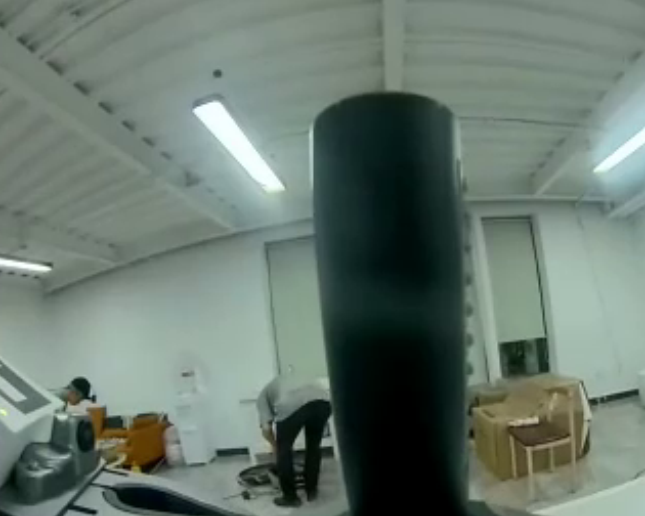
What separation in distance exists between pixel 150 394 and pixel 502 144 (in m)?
5.124

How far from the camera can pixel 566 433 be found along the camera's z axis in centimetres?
129.4

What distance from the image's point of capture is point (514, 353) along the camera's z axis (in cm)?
312.7

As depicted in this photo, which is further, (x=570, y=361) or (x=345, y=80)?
(x=570, y=361)

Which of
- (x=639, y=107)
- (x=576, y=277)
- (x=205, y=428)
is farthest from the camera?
(x=205, y=428)

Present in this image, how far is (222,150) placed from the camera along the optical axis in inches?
112.44

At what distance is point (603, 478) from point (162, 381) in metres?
4.913

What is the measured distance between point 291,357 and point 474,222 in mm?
2789

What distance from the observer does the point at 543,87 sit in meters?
1.950

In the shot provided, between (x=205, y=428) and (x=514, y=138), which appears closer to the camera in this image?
(x=514, y=138)

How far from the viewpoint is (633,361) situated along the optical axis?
8.090 ft

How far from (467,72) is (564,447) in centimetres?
283.4

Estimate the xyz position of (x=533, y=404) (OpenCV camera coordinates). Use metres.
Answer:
(1.540, 1.046, 1.752)

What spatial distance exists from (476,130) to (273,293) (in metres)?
2.862

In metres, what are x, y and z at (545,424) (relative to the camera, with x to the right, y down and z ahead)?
(1.459, 1.075, 1.487)

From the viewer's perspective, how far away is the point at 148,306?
4293 millimetres

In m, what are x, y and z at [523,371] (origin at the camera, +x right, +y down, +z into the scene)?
(2.411, 1.310, 3.049)

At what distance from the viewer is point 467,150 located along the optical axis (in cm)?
290.4

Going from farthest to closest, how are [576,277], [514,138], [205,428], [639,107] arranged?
1. [205,428]
2. [576,277]
3. [514,138]
4. [639,107]

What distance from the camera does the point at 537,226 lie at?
3362mm

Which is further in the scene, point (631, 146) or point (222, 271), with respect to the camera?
point (222, 271)

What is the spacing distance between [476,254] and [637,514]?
3.311m

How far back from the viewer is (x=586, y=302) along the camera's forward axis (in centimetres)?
290.3
